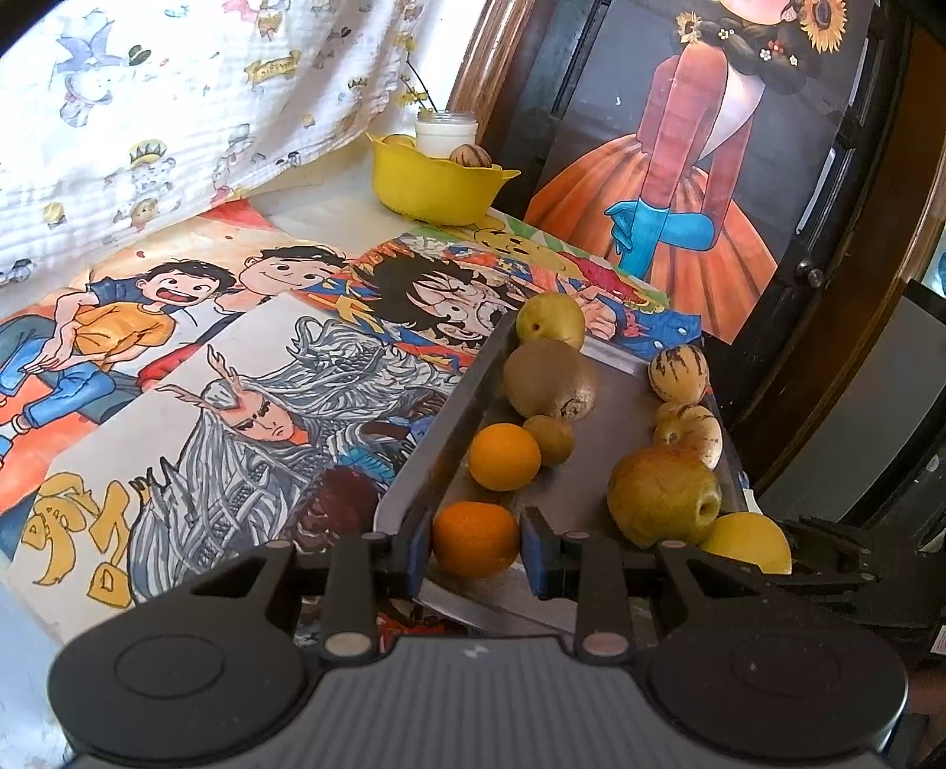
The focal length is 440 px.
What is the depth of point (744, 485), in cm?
28.8
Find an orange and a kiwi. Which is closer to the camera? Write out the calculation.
Orange: pixel (474, 539), depth ≈ 13.3 cm
Kiwi: pixel (548, 380), depth ≈ 24.4 cm
Depths: 13.3 < 24.4
Closer to the camera: orange
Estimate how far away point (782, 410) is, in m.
0.85
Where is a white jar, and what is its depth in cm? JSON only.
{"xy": [444, 127], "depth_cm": 46.4}
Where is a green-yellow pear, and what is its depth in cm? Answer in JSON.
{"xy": [663, 494], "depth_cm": 17.8}
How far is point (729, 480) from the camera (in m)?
0.27
